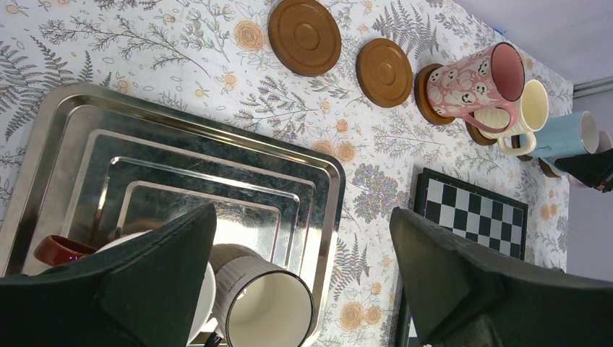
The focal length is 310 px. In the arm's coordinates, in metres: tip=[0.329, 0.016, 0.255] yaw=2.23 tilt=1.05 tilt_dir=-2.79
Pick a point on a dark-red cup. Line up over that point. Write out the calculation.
Dark-red cup: pixel (61, 249)
Going straight down, the gripper lands at: (207, 211)
Offset right in the image ≈ -0.122 m
Offset up in the image ≈ -0.029 m
Image right, in the arm's axes = (cos(yaw), sin(yaw)) = (cos(2.23), sin(2.23)) = (-0.612, 0.790)
Image up, in the arm's axes = (-sin(yaw), cos(yaw)) = (-0.790, -0.612)
Move = offset right * image right + offset up * image up = -0.122 * (-0.612, 0.790) + (-0.029) * (-0.790, -0.612) = (0.098, -0.079) m
Target = tip + move = (0.329, 0.016) + (0.098, -0.079) = (0.427, -0.063) m
Distance to move = sqrt(0.098^2 + (-0.079)^2) = 0.126 m
Already lined up (within 0.02 m)? 0.126 >= 0.02, so no
